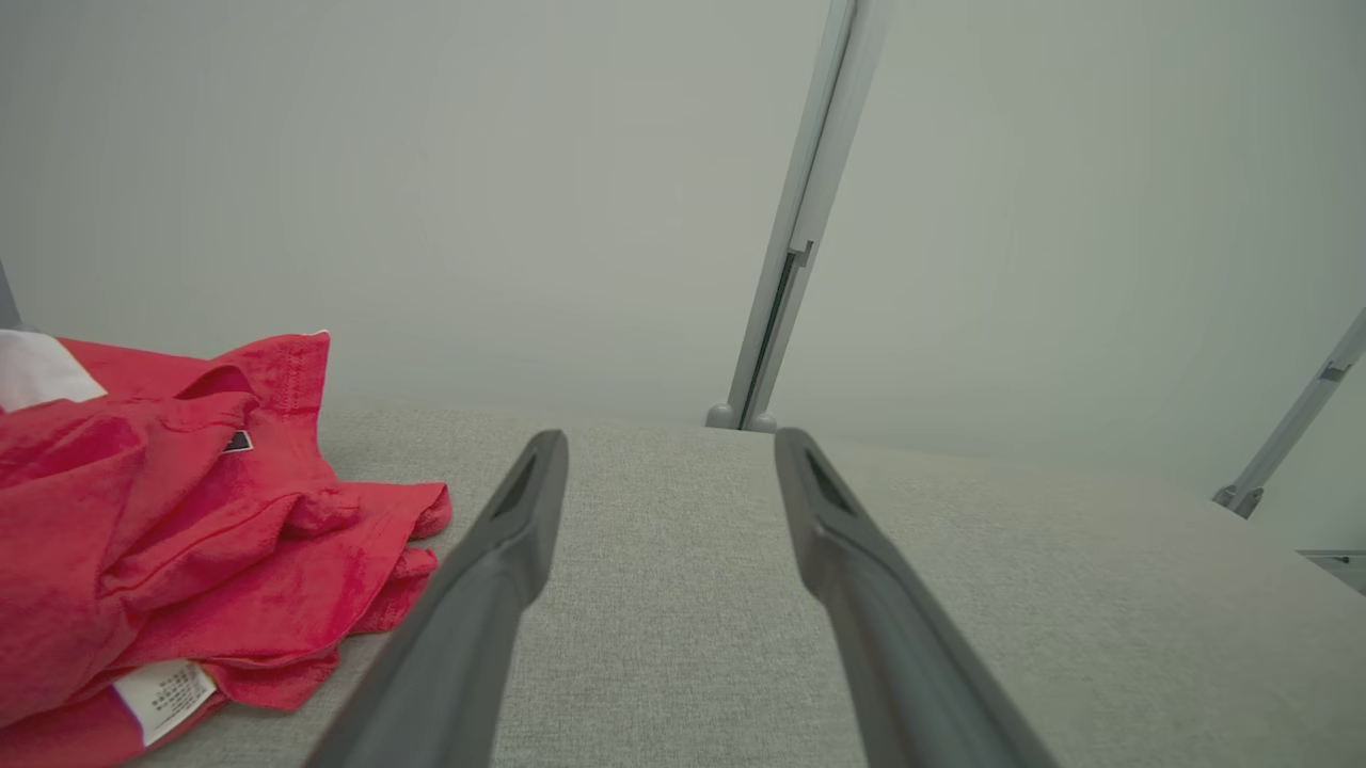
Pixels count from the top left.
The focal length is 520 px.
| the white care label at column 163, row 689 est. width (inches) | 1 |
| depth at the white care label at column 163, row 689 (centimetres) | 18 |
